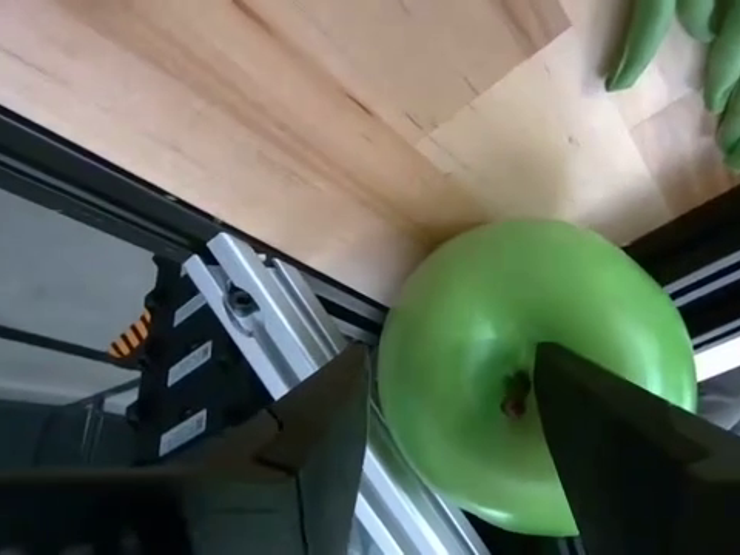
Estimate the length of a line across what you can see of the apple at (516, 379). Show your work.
True size ≈ 7.2 cm
Endpoints: (423, 479), (630, 259)
Apparent size = sqrt((630 - 423)^2 + (479 - 259)^2) = 302 px
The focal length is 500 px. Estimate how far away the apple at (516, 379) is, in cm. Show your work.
Depth = focal length * true size / apparent size = 500 * 7.2 / 302 = 11.9 cm
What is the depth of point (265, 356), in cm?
14.3
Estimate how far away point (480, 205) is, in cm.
14.8
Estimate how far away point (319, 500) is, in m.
0.067
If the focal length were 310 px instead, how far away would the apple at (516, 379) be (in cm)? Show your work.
Depth = focal length * true size / apparent size = 310 * 7.2 / 302 = 7.4 cm
